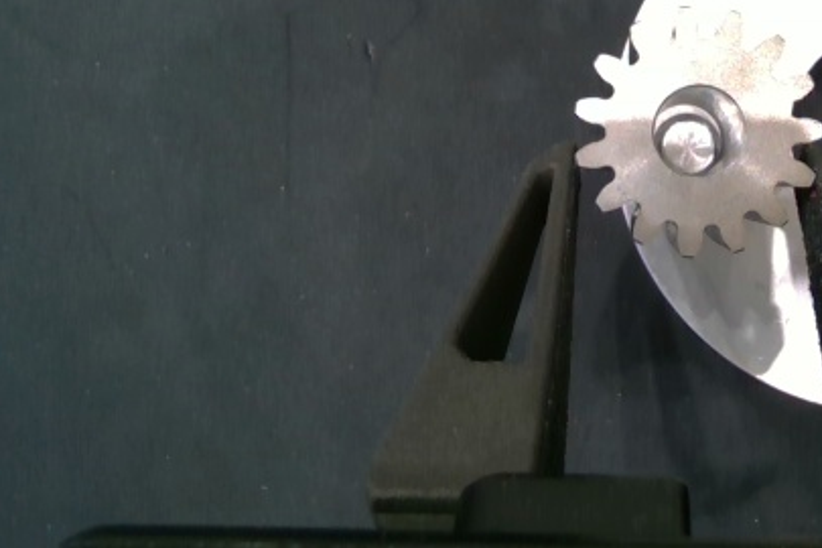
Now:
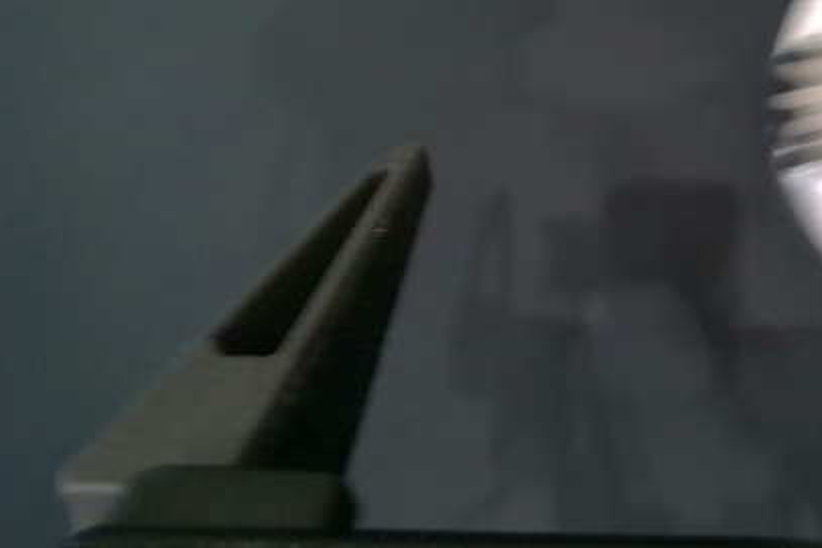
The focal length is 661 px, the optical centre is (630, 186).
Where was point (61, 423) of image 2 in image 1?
out of view
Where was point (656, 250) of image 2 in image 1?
hidden
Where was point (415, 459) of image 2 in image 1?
out of view
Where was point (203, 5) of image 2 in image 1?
out of view
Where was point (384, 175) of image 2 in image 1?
on the gripper
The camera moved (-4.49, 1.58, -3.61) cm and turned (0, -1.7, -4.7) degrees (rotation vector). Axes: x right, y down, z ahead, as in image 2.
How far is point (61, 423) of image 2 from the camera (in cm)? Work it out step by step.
In image 1: out of view, so can't triangulate
Depth by eye ~ 19.6 cm
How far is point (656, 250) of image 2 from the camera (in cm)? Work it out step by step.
In image 1: hidden, so can't triangulate
Depth by eye ~ 20.1 cm
